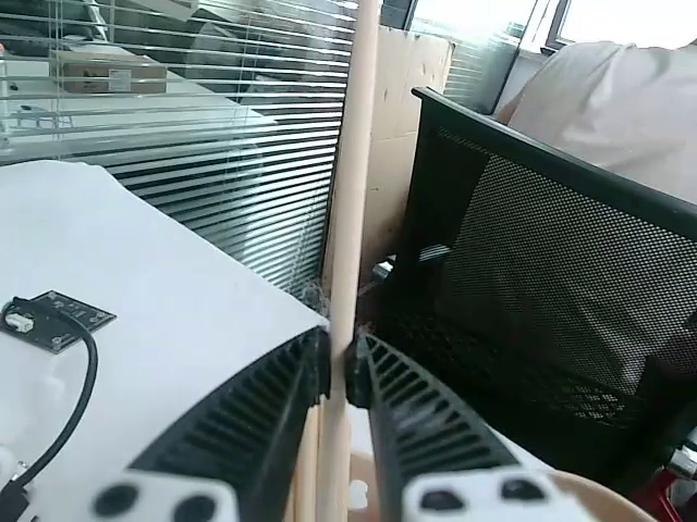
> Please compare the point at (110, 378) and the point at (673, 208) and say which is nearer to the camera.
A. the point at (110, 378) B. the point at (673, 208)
A
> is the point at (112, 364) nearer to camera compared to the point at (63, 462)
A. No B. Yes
A
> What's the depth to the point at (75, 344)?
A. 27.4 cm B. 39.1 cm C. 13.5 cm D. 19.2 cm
B
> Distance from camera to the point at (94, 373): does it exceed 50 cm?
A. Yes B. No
B
